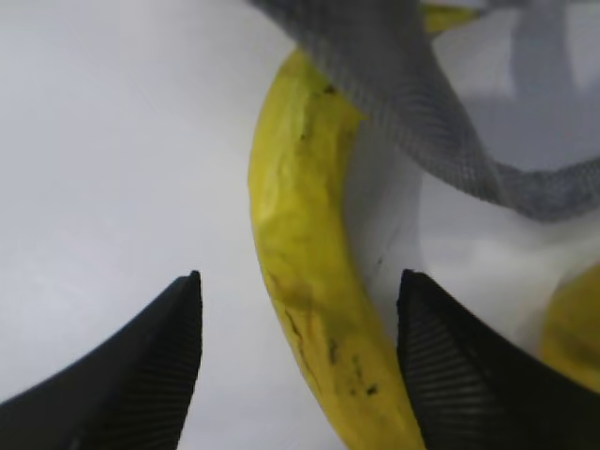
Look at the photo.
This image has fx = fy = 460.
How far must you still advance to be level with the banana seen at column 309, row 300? Something like 19 millimeters.
